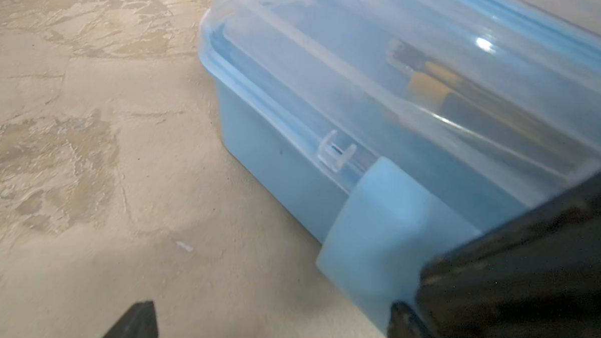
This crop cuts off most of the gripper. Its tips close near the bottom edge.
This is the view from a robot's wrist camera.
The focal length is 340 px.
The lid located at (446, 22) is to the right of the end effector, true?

Yes.

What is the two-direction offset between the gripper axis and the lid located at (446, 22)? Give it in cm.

Shift 4.7 centimeters right and 7.2 centimeters up.

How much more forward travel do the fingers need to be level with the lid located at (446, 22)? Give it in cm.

Close to 2.9 centimeters.

